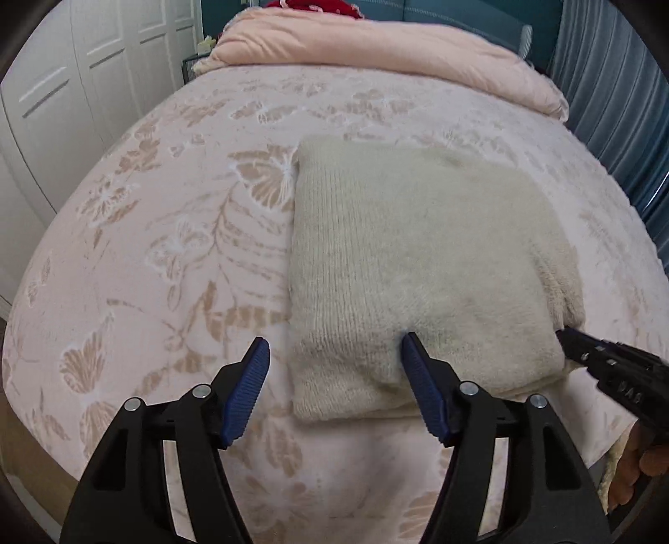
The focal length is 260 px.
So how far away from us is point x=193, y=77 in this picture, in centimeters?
Around 115.3 centimeters
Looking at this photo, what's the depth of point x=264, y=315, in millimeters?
Around 180 millimeters
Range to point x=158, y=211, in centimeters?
Around 22.9 centimeters
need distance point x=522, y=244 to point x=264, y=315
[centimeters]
Around 20.3 centimeters
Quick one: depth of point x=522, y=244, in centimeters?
Around 15.9 centimeters
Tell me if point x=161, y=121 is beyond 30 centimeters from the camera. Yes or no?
Yes
